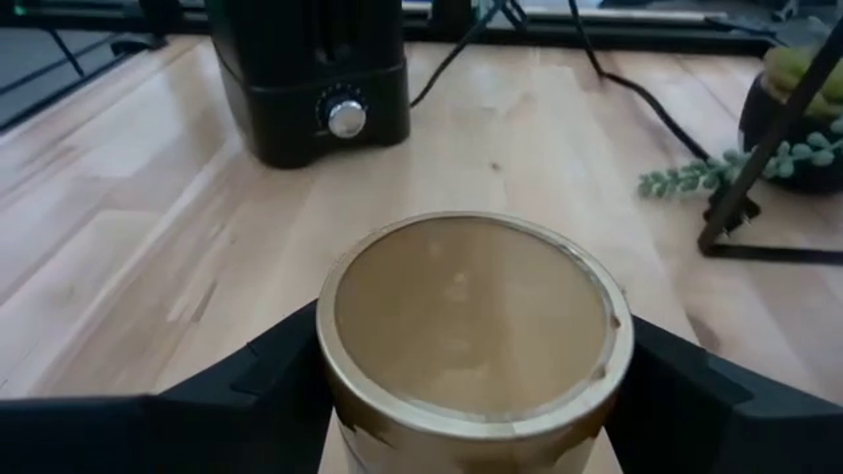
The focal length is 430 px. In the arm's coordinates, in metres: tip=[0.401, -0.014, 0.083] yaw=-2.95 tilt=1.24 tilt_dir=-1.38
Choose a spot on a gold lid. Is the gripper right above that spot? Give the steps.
Gold lid: at (468, 316)
Where the gripper would land: (464, 312)
Offset right in the image ≈ 0.002 m
Offset up in the image ≈ -0.001 m
Image right, in the arm's axes = (cos(yaw), sin(yaw)) = (cos(-2.95), sin(-2.95)) = (-0.982, -0.190)
Image up, in the arm's axes = (-sin(yaw), cos(yaw)) = (0.190, -0.982)
Move = offset right × image right + offset up × image up = 0.002 × (-0.982, -0.190) + (-0.001) × (0.190, -0.982) = (-0.002, 0.001) m
Goal = tip + move = (0.401, -0.014) + (-0.002, 0.001) = (0.399, -0.013) m
Distance to move = √((-0.002)² + 0.001²) = 0.002 m
Lined up (within 0.02 m)? 0.002 < 0.02, so yes
